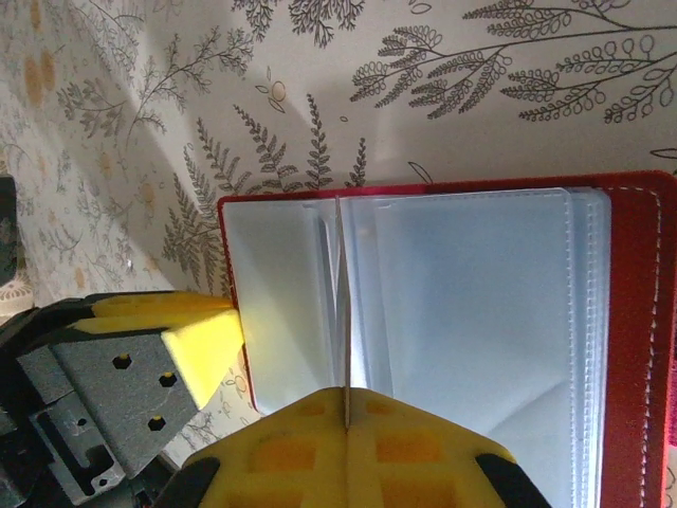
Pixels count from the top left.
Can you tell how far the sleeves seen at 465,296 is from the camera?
112 millimetres.

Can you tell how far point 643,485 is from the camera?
98 millimetres.

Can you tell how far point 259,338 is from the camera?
175 millimetres.

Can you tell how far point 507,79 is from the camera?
102 millimetres.

